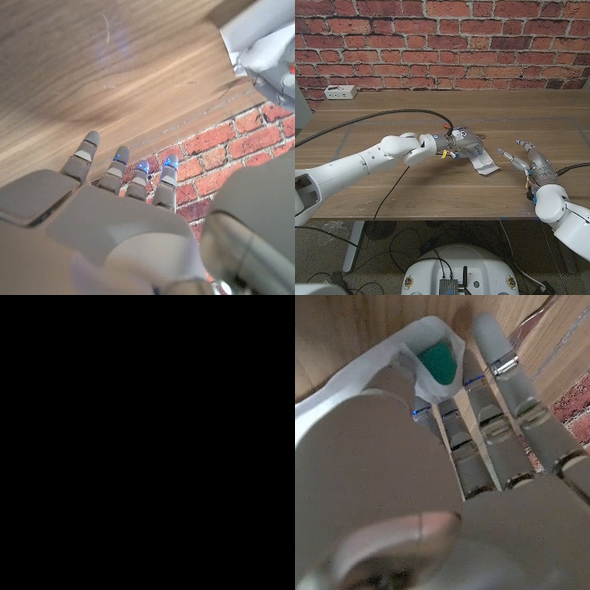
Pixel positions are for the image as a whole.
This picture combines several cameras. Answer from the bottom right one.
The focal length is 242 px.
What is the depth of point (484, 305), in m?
0.148
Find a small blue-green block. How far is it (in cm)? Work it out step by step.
Position in the image: (438, 362)
Endpoints: (429, 371), (453, 356)
Size in the image = sqrt((453 - 429)**2 + (371 - 356)**2) = 28 px
True size ~ 1.5 cm
Distance = focal length * true size / size in the image = 242 * 1.5 / 28 = 13.0 cm
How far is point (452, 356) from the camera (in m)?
0.134
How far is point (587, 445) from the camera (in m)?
0.627
